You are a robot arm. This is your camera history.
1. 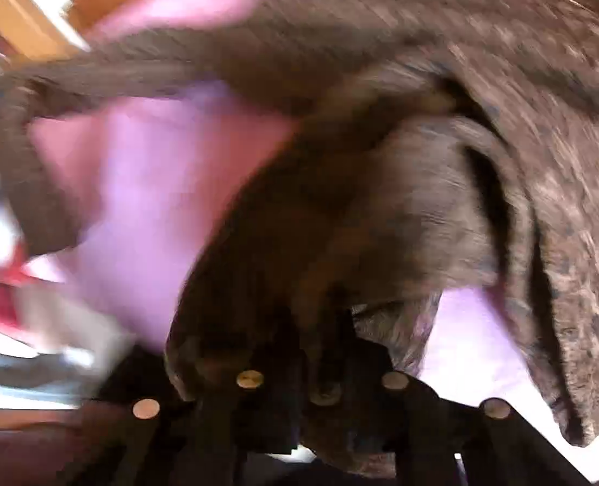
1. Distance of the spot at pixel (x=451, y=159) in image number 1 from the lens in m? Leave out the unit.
0.114
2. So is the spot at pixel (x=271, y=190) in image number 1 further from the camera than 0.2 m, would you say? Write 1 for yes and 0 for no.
0
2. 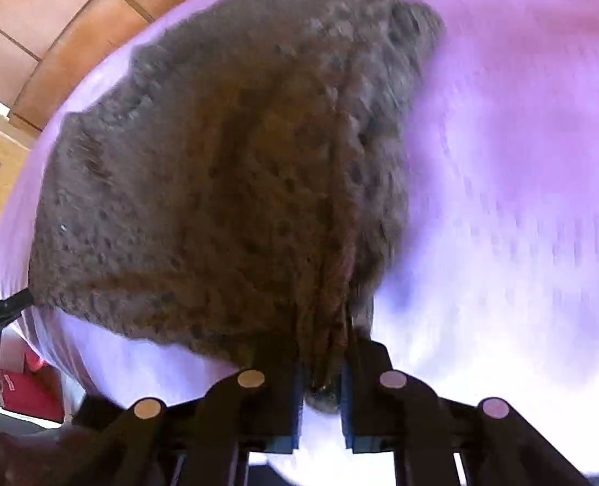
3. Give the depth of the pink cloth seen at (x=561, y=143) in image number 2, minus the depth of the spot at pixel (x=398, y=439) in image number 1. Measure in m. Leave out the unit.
0.044
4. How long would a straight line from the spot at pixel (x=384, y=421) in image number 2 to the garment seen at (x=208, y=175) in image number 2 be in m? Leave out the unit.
0.149
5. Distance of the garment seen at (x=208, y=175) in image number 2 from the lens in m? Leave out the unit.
0.175
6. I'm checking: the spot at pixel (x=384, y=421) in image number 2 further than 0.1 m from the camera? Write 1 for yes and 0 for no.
0
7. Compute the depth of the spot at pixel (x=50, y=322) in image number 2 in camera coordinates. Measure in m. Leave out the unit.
0.229
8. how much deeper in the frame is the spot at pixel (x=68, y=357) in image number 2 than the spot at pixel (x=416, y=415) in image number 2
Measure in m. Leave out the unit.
0.148
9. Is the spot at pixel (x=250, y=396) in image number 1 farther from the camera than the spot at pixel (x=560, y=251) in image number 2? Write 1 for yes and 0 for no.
0
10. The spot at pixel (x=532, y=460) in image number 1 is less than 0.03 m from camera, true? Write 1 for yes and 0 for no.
0
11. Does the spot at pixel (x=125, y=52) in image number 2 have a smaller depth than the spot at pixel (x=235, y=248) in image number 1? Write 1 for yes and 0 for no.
0
